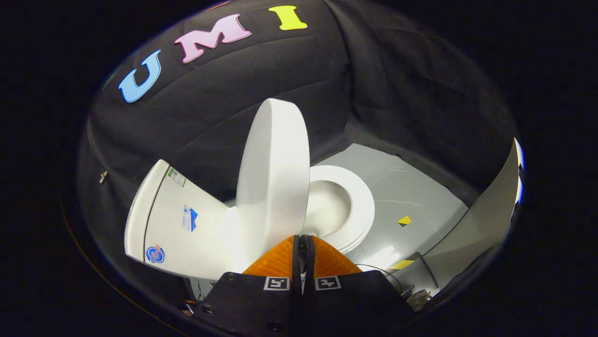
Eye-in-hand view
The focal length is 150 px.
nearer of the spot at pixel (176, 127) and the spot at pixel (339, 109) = the spot at pixel (176, 127)
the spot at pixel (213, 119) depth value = 64.5 centimeters
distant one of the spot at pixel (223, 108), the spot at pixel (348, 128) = the spot at pixel (348, 128)
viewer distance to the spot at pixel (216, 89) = 53.9 centimeters
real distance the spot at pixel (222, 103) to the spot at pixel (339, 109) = 74.3 centimeters
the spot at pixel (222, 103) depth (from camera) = 60.9 centimeters
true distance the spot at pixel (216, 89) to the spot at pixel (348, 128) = 97.0 centimeters
